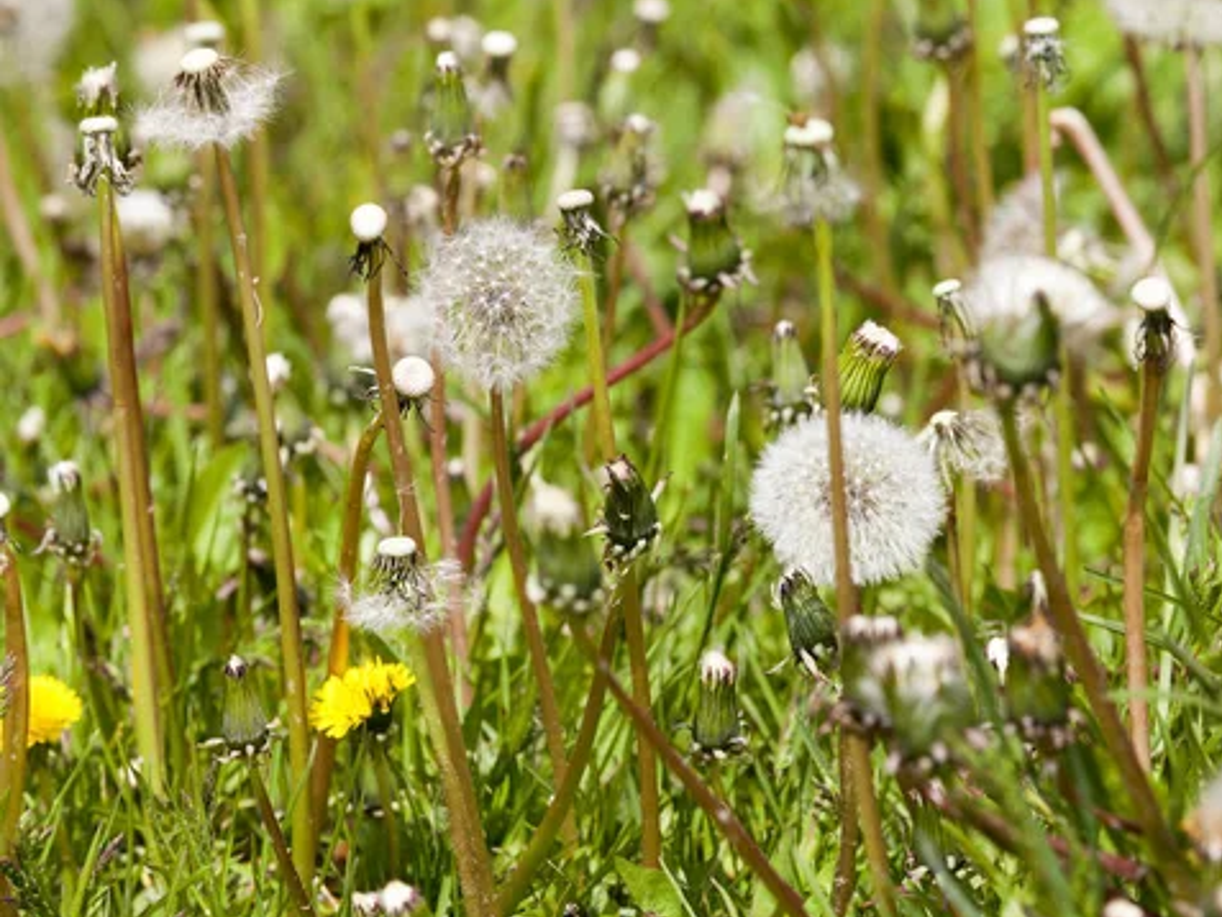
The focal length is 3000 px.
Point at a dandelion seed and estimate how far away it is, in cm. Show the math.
Pixel: (869, 493)
Edge pixels: (754, 487), (944, 511)
Apparent size = √((944 - 754)² + (511 - 487)²) = 192 px
Real size ≈ 4.4 cm
Depth = focal length × real size / apparent size = 3000 × 4.4 / 192 = 68.8 cm
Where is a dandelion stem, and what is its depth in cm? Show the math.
Pixel: (277, 531)
Edge pixels: (221, 147), (313, 874)
Apparent size = √((313 - 221)² + (874 - 147)²) = 733 px
Real size ≈ 17.4 cm
Depth = focal length × real size / apparent size = 3000 × 17.4 / 733 = 71.2 cm
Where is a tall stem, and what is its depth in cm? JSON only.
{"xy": [436, 674], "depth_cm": 67.6}
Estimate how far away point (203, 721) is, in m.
0.825
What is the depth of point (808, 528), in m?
0.690
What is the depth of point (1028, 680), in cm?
61.5
